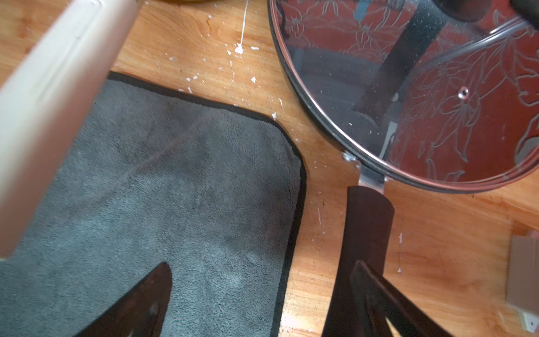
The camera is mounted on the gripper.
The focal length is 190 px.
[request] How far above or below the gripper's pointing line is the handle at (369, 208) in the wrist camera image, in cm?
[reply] up 0.1 centimetres
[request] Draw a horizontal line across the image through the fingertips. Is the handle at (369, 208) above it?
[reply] yes
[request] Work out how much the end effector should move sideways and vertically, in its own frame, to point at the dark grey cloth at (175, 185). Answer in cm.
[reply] left 9.8 centimetres and down 2.3 centimetres
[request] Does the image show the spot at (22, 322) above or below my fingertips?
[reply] below
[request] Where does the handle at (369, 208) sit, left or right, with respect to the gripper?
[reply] right
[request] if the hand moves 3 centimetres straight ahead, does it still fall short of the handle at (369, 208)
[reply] yes
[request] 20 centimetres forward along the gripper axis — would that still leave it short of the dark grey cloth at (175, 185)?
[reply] no
